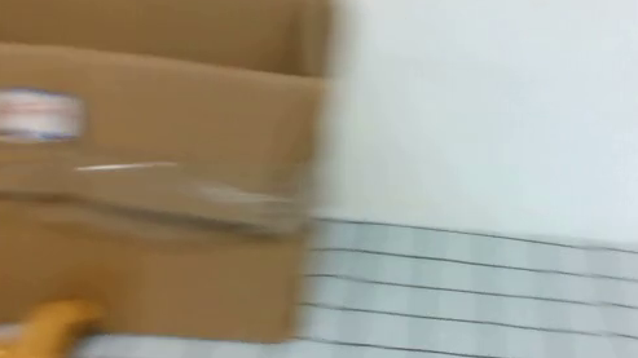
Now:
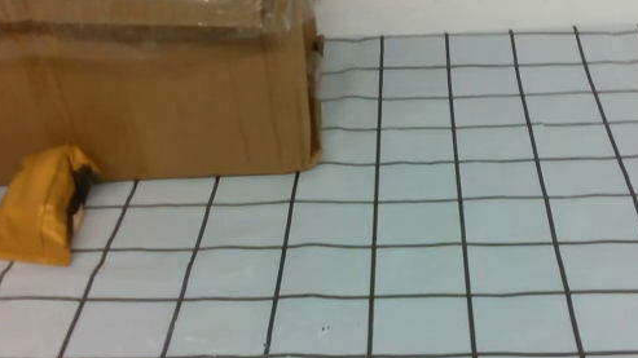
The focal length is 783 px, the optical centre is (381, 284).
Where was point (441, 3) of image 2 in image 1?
[425, 201]
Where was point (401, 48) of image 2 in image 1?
[384, 235]
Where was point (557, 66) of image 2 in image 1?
[514, 270]
